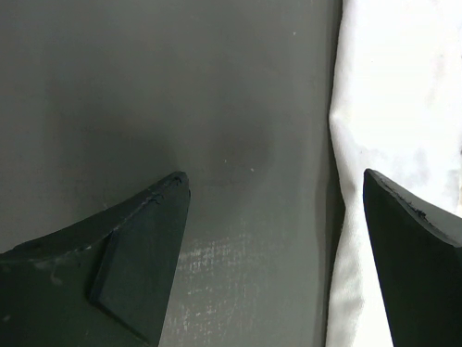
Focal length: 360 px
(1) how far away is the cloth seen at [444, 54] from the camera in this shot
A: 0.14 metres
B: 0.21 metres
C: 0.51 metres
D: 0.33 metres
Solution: B
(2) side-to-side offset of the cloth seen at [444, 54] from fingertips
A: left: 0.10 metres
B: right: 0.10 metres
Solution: B
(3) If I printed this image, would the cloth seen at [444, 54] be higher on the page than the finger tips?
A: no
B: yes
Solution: B
